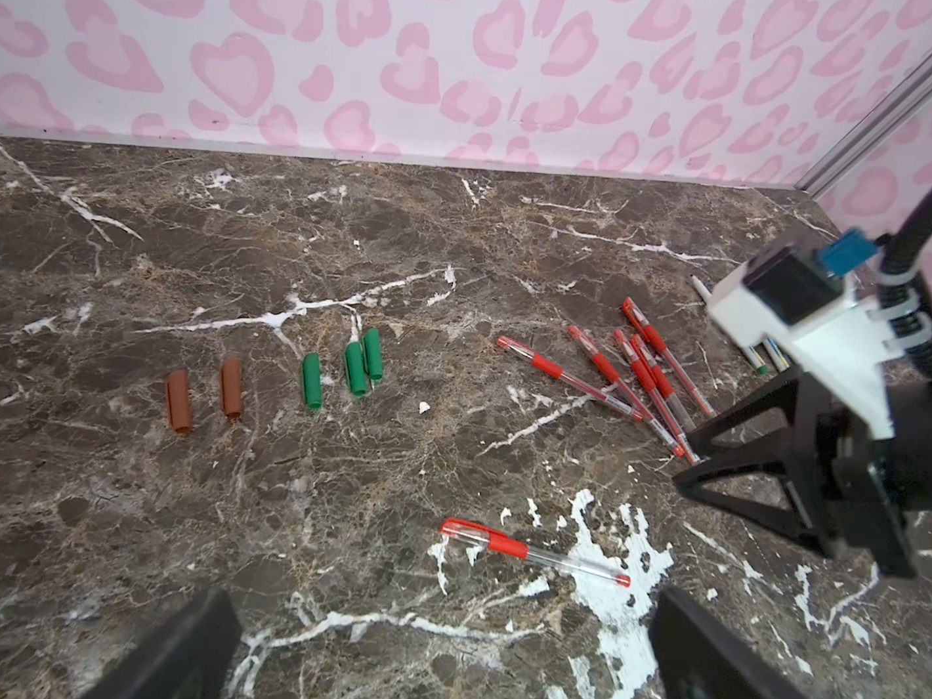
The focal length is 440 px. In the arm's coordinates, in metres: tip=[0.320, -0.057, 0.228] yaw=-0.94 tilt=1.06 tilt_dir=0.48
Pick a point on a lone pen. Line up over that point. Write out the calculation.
Lone pen: pixel (535, 552)
Going straight down, the gripper lands at: (346, 648)
Gap right in the image ≈ 0.131 m
Gap up in the image ≈ 0.055 m
Image right, in the arm's axes = (cos(yaw), sin(yaw)) = (cos(-0.94), sin(-0.94)) = (0.590, -0.808)
Image up, in the arm's axes = (-sin(yaw), cos(yaw)) = (0.808, 0.590)
Move = gap right × image right + gap up × image up = 0.131 × (0.590, -0.808) + 0.055 × (0.808, 0.590) = (0.122, -0.073) m
Target = tip + move = (0.320, -0.057) + (0.122, -0.073) = (0.442, -0.130) m
Length of the move = √(0.122² + (-0.073)²) = 0.142 m
Lined up to begin with (within 0.02 m)? 0.142 ≥ 0.02, so no
